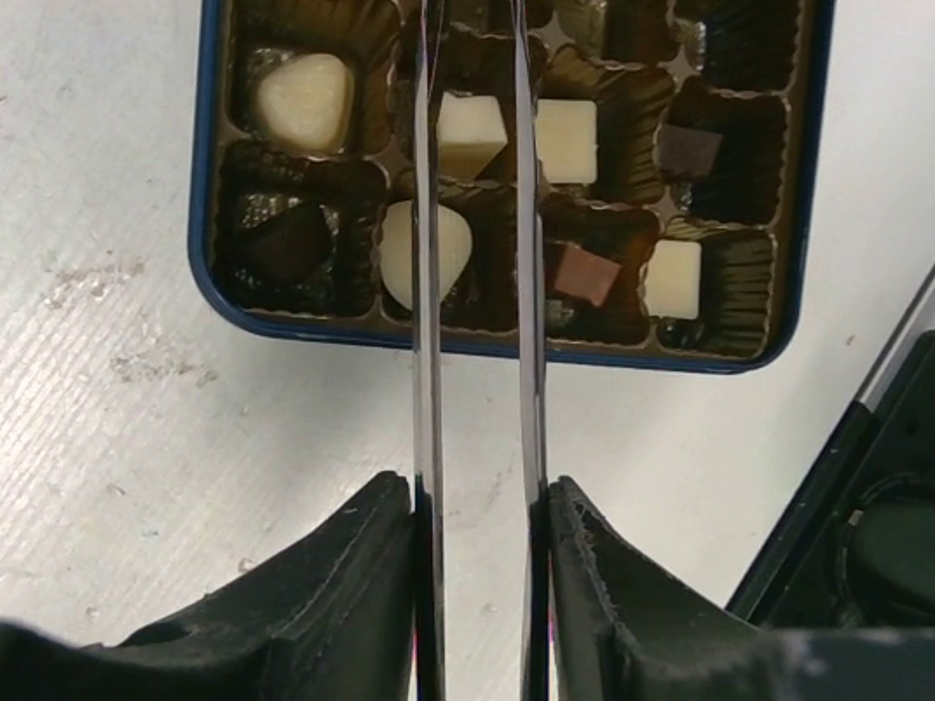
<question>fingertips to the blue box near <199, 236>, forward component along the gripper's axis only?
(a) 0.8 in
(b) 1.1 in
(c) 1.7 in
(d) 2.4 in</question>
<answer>(d) 2.4 in</answer>
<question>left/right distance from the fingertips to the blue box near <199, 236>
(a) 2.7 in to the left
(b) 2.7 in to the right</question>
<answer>(a) 2.7 in to the left</answer>
